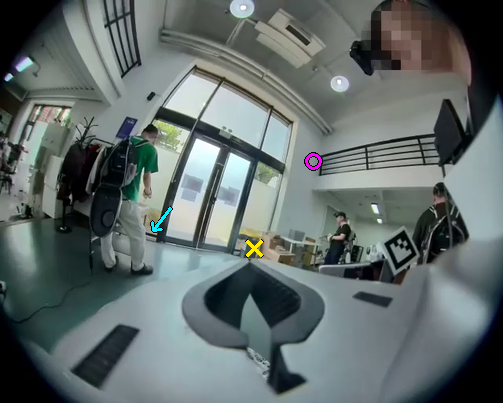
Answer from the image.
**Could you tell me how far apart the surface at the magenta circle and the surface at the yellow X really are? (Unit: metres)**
Roughly 3.26m

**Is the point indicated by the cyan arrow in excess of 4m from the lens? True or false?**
False

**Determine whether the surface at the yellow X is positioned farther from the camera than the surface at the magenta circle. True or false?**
False

